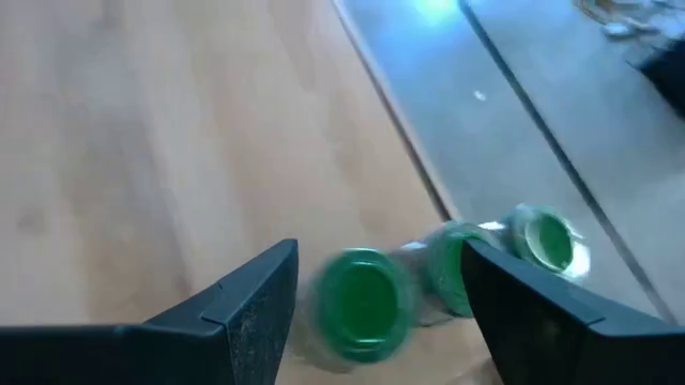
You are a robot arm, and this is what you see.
In this picture, how far from the camera is the surface at column 523, row 91? Measure in meters. Use a full sentence.
In camera coordinates, the surface at column 523, row 91 has a depth of 1.81 m.
the surface at column 415, row 97 further from lens than the surface at column 416, row 353
Yes.
camera to the surface at column 517, row 26 distance pls
Measure in meters. Use a full sentence.
In this image, the depth of the surface at column 517, row 26 is roughly 2.03 m.
Is the surface at column 236, row 348 nearer than 0.03 m to the camera or not?
No.
Please determine how far apart the surface at column 551, row 139 and the surface at column 416, row 353 are. Measure in meters. Use a full sentence.
The Euclidean distance from the surface at column 551, row 139 to the surface at column 416, row 353 measures 1.83 m.
How far apart, point to point, are the surface at column 661, row 142 and the surface at column 517, row 26? Measure in meters. Use a full sentence.
distance from the surface at column 661, row 142 to the surface at column 517, row 26 is roughly 1.11 m
When you look at this photo, can you tell me which of the two, the surface at column 551, row 139 or the surface at column 661, row 142, is positioned farther away from the camera that took it? Use a full sentence.
Depth comparison of the surface at column 551, row 139 and the surface at column 661, row 142: the farther is the surface at column 661, row 142.
